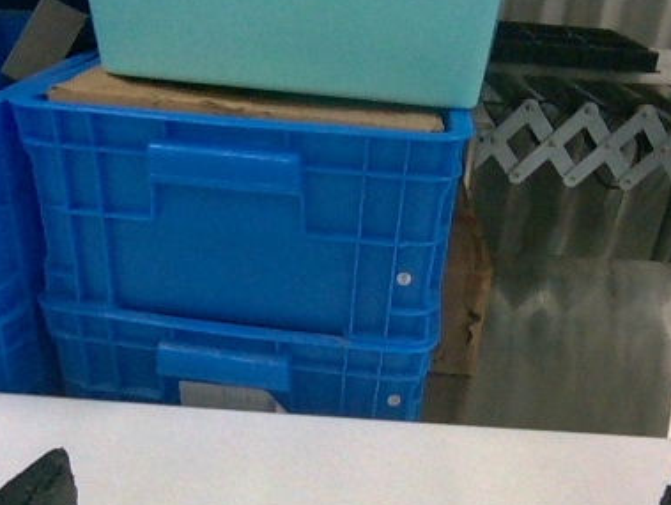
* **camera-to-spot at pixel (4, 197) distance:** 50.8 cm
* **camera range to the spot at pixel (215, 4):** 52.8 cm
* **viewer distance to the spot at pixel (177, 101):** 50.7 cm
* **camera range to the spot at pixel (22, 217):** 53.3 cm
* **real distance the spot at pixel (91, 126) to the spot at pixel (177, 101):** 6.3 cm
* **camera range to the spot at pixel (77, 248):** 52.5 cm
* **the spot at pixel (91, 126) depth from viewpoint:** 48.0 cm
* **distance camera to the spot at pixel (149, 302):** 54.0 cm
